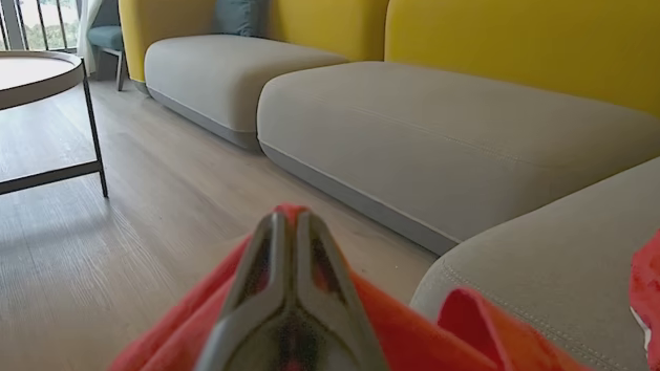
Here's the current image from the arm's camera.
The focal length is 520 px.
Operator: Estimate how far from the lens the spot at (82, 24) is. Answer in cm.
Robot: It's roughly 324 cm from the lens.
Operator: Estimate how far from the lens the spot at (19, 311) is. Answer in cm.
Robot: It's roughly 110 cm from the lens.
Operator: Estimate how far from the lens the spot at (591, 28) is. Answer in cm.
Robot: It's roughly 134 cm from the lens.
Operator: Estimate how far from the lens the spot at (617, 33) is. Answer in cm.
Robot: It's roughly 129 cm from the lens.
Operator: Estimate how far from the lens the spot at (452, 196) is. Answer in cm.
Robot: It's roughly 113 cm from the lens.
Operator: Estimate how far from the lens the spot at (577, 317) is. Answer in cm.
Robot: It's roughly 54 cm from the lens.
